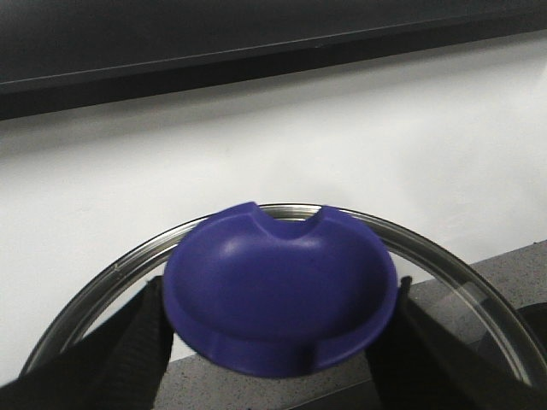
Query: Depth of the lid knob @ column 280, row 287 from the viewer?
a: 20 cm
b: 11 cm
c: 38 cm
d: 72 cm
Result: b
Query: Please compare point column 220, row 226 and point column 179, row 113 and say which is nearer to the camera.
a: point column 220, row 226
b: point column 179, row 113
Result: a
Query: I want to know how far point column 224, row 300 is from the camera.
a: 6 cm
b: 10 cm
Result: b
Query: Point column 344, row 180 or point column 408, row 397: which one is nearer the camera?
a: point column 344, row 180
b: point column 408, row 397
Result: b
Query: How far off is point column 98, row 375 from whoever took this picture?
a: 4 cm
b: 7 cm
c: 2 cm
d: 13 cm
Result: b
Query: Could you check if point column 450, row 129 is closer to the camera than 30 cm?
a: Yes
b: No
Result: b
